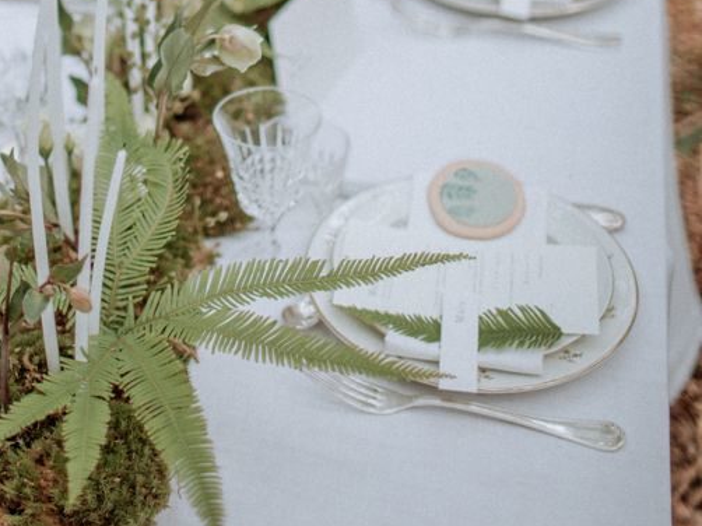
<question>Distance of pixel x=308, y=213 from the lens?</question>
<answer>1.48 meters</answer>
<question>Distance of the tall white candle at x=97, y=95 from the lens?</question>
<answer>1.15 meters</answer>
<question>Is it more than 0.6 meters from the camera to the white dinner plate at x=560, y=230?</question>
<answer>yes</answer>
<question>How long would a straight line from the silver fork at x=406, y=400 to the white dinner plate at x=560, y=230 be?</question>
<answer>0.21 meters</answer>
<question>depth of the silver fork at x=406, y=400</question>
<answer>1.28 meters</answer>
